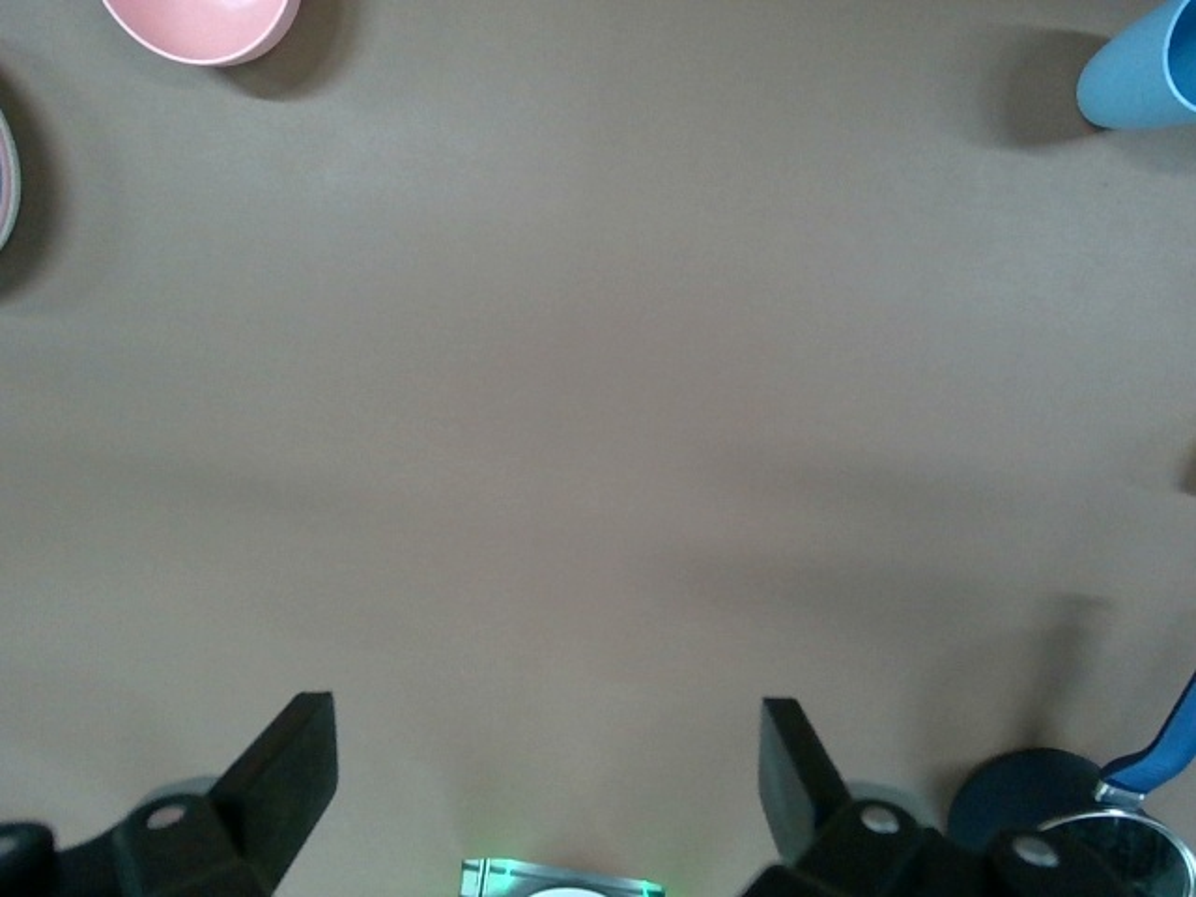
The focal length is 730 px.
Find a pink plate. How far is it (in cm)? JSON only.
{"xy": [197, 32], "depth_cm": 49.6}
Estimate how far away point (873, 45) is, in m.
0.503
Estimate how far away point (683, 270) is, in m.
0.545
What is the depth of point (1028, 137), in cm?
51.5
